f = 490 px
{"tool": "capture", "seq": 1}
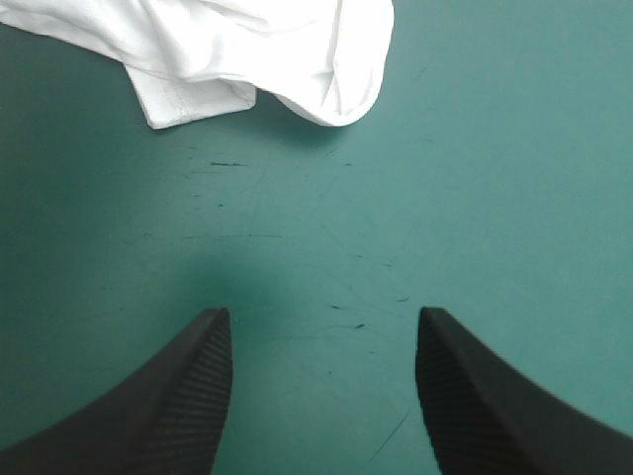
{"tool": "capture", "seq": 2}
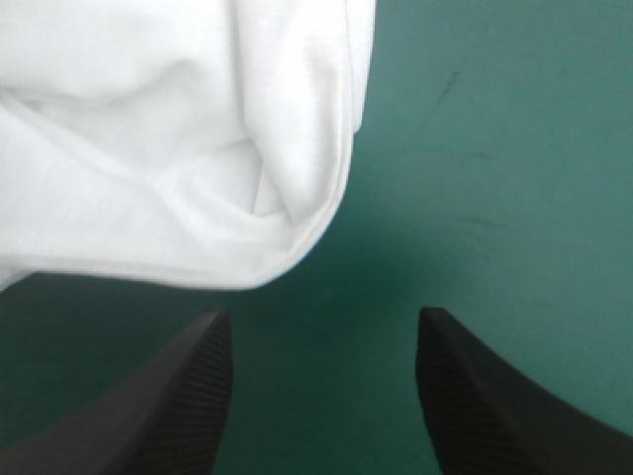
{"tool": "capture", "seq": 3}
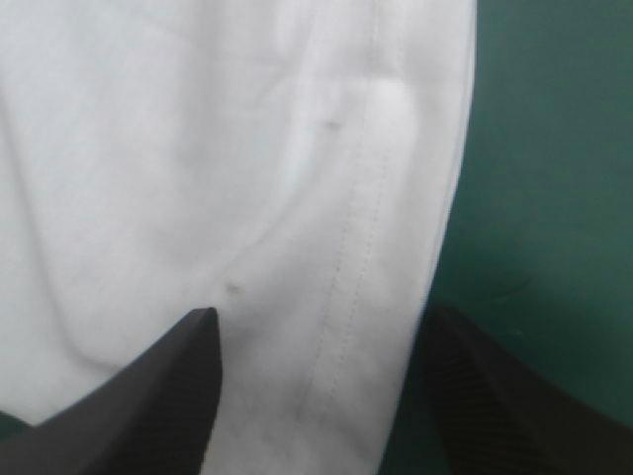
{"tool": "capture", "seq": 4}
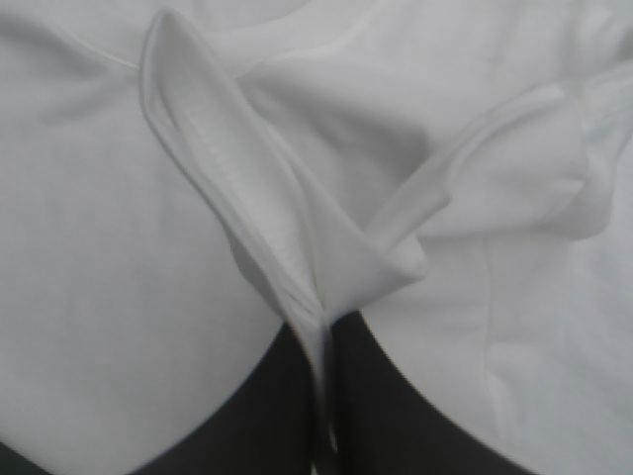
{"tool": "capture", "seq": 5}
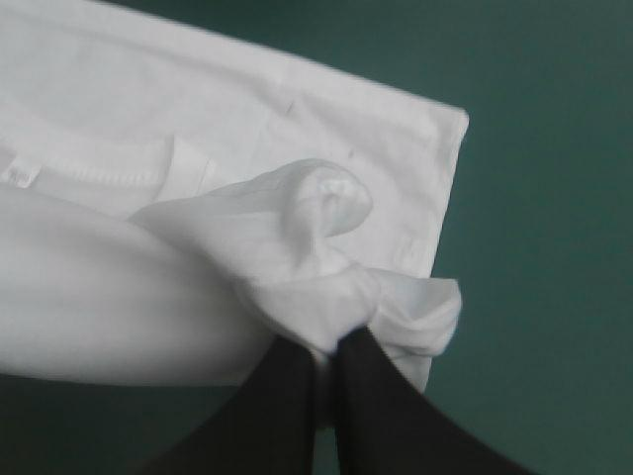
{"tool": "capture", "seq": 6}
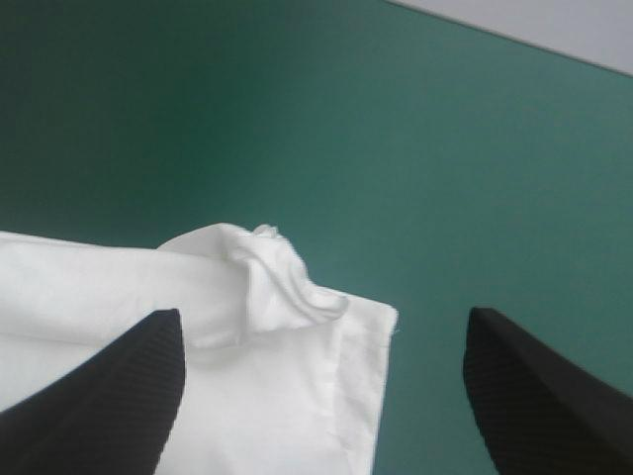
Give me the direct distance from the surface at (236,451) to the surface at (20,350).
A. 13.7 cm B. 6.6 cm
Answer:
A.
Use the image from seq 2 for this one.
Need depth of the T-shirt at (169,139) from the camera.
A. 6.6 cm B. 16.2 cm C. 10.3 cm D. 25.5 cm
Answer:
B.
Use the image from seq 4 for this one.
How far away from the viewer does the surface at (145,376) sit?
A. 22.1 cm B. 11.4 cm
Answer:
A.
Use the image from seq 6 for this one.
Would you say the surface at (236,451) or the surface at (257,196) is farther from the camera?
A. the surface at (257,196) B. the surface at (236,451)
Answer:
A.
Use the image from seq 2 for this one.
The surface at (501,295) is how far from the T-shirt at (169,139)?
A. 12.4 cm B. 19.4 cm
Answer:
A.
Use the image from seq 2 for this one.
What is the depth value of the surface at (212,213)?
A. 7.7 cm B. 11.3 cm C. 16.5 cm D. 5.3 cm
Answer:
C.
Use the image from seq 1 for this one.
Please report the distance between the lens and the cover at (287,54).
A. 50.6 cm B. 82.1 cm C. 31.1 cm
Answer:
C.
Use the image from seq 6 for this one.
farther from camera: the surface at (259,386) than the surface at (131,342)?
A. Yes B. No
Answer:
A.
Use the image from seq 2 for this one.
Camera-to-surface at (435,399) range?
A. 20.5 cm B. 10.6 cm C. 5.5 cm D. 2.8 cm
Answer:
B.
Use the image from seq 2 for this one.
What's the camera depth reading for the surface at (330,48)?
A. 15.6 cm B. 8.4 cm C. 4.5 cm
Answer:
A.
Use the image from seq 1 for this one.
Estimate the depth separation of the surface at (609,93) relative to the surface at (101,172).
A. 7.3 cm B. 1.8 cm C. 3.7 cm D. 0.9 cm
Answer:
A.
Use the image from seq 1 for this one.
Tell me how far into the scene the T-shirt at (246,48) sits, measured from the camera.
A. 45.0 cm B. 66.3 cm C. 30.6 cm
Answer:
C.
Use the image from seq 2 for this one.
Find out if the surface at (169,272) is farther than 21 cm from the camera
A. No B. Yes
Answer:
A.
